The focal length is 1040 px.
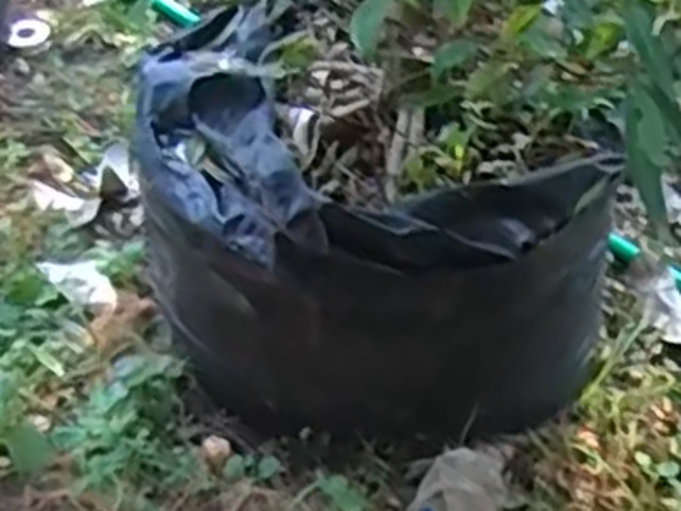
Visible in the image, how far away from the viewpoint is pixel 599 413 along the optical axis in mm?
879

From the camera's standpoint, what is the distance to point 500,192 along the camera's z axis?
0.733m

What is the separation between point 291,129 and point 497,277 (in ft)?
0.623

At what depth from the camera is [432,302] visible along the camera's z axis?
0.749 metres

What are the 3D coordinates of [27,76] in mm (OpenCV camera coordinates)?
(-371, -212, 1238)

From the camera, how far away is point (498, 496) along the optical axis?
0.816 metres

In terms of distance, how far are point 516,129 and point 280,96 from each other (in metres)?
0.182

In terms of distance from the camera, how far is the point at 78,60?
1.288 metres

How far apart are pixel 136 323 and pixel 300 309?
10.15 inches

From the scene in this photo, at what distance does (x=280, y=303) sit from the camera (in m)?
0.722

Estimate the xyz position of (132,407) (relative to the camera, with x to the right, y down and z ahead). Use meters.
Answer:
(-0.162, 0.119, 0.820)

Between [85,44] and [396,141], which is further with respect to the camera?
[85,44]

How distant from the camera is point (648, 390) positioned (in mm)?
913

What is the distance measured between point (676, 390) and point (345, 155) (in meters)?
0.372

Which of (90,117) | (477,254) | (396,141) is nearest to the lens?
(477,254)

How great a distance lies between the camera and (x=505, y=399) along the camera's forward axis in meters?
0.834

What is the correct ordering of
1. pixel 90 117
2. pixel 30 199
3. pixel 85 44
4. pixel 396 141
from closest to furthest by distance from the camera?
pixel 396 141, pixel 30 199, pixel 90 117, pixel 85 44

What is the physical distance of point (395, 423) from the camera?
80.1 centimetres

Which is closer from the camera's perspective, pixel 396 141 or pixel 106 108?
pixel 396 141

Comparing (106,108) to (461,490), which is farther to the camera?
(106,108)

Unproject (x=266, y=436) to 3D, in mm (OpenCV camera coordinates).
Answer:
(-61, 148, 863)

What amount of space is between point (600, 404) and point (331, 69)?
14.25 inches

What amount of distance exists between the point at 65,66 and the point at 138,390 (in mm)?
572
